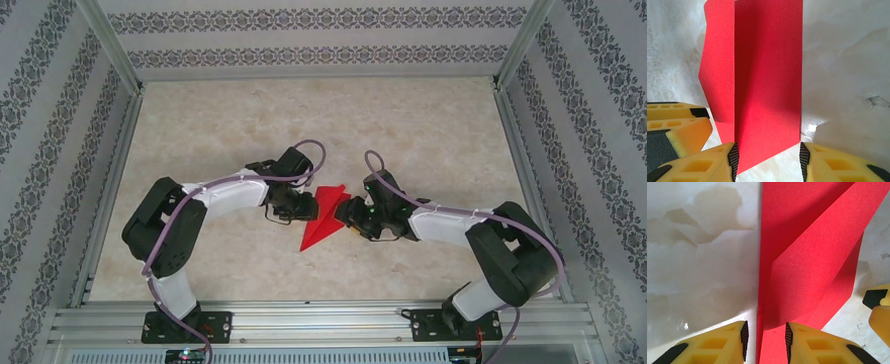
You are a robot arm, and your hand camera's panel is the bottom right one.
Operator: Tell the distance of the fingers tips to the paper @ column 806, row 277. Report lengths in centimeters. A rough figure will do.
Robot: 4 cm
